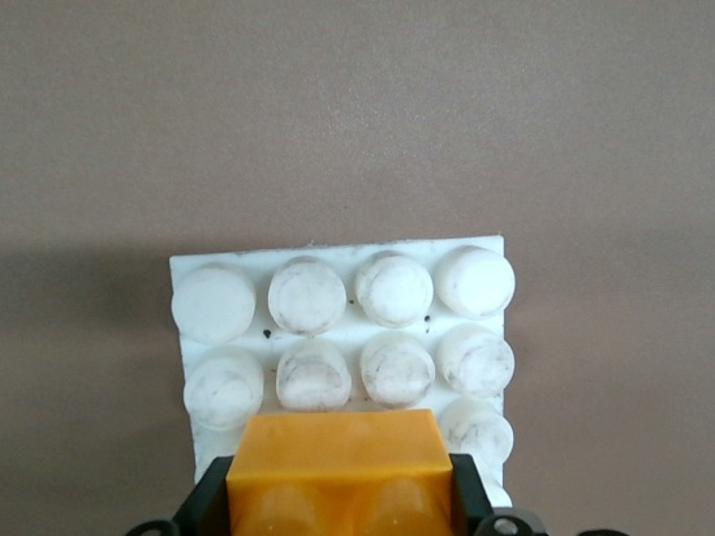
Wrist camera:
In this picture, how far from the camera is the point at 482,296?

Its depth is about 184 millimeters.

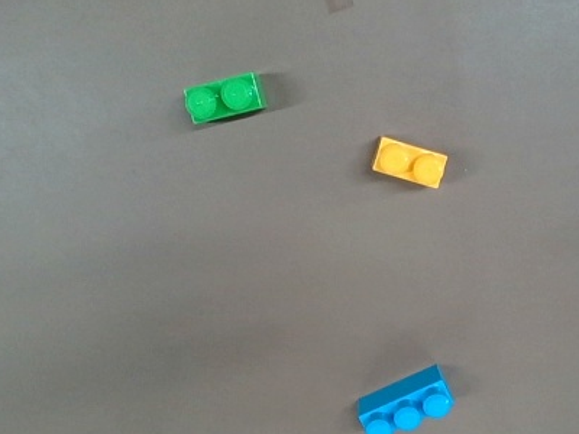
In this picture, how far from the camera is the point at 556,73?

Its depth is about 506 millimeters.

